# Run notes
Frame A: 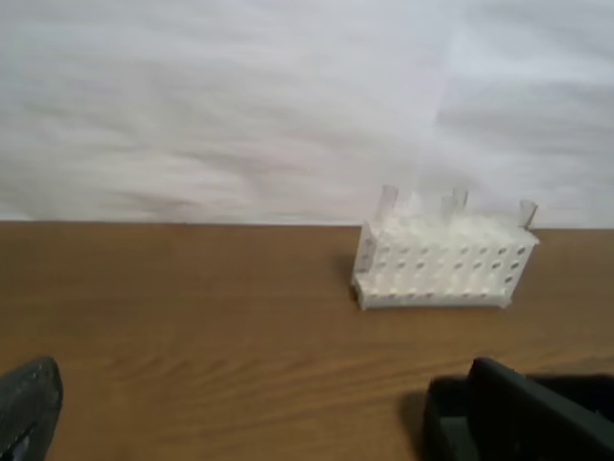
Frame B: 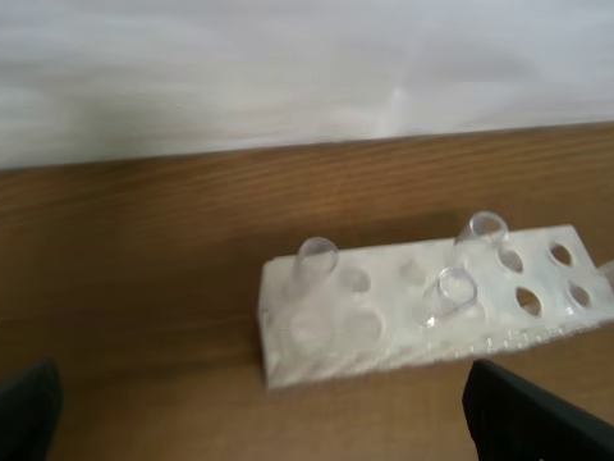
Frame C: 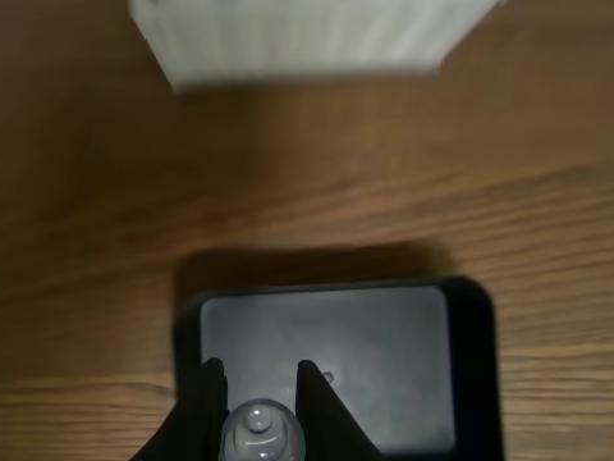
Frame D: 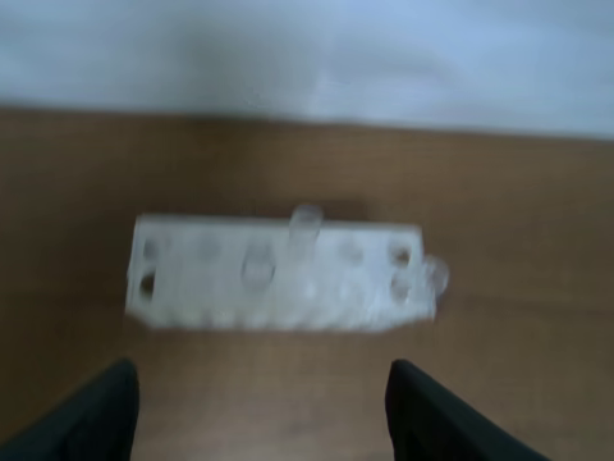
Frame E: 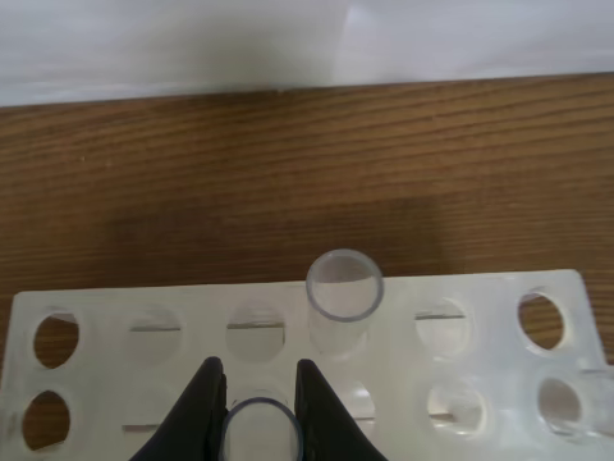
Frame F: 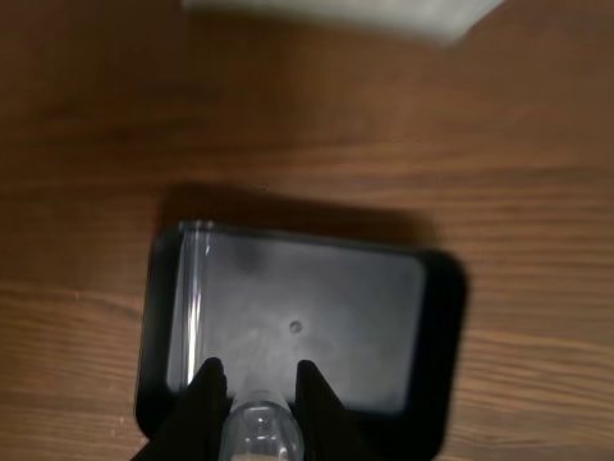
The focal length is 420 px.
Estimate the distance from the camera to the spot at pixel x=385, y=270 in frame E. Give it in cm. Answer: 23.1 cm
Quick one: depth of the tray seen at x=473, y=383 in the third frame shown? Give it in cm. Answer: 26.0 cm
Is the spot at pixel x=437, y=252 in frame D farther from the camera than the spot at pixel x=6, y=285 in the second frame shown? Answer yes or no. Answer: Yes
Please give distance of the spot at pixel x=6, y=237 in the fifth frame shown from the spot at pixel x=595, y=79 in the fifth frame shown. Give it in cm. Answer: 37.6 cm
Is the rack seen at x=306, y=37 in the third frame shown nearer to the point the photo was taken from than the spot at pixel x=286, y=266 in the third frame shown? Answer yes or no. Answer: Yes
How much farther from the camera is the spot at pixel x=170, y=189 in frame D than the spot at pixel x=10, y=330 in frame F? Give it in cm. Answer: 9.2 cm
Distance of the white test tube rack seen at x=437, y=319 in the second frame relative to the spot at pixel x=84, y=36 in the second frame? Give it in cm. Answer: 25.6 cm
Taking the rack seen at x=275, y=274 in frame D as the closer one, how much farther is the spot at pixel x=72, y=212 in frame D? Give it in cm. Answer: 7.5 cm
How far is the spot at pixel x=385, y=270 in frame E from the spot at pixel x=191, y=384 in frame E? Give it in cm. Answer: 16.5 cm
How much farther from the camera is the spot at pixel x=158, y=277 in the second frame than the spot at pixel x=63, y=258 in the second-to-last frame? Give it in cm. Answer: 7.6 cm
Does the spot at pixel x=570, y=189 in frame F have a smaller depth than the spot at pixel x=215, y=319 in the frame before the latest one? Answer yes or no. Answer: No
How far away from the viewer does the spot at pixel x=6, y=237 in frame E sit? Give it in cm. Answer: 21.8 cm
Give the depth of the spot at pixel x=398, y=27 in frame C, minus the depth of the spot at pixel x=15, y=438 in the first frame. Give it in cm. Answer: 16.1 cm
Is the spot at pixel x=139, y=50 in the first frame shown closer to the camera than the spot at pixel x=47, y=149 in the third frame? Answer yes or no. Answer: No
